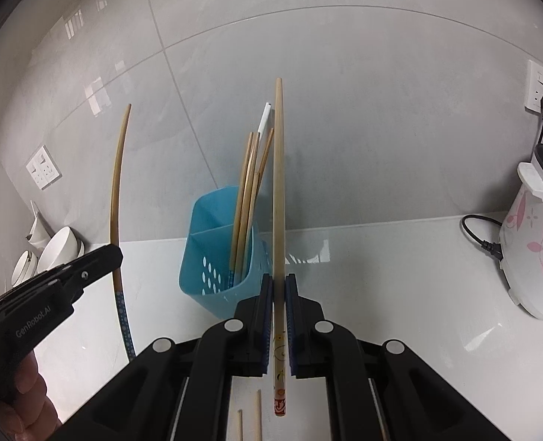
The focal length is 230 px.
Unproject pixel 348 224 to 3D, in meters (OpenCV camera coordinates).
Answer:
(0.131, 0.007, 0.379)

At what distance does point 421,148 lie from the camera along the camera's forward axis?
258 millimetres

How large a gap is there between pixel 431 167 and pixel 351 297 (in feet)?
0.737

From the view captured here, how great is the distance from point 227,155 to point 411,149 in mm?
254

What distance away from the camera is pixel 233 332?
0.243 ft

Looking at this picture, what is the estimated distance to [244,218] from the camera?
247mm

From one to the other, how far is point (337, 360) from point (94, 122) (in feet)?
1.390

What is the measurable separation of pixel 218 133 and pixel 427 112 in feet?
0.898

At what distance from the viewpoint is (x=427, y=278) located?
27.7 centimetres

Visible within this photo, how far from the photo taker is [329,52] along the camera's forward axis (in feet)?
0.641

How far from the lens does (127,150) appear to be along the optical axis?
30.8cm

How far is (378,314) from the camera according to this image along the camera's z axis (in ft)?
0.870

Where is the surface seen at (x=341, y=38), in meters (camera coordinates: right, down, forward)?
(0.072, -0.195, 0.180)

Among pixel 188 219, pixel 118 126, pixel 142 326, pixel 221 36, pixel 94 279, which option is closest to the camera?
pixel 94 279

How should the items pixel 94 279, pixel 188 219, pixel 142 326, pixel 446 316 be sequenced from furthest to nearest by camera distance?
pixel 188 219, pixel 142 326, pixel 446 316, pixel 94 279

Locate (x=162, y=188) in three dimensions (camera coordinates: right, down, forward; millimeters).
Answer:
(-186, -55, 362)

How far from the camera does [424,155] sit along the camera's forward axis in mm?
264

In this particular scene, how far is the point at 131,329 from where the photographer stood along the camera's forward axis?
12.67 inches

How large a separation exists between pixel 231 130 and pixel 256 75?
8.1cm

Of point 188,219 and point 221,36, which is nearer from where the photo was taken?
point 221,36

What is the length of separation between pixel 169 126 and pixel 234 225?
17.0cm

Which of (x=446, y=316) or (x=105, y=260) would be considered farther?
(x=446, y=316)
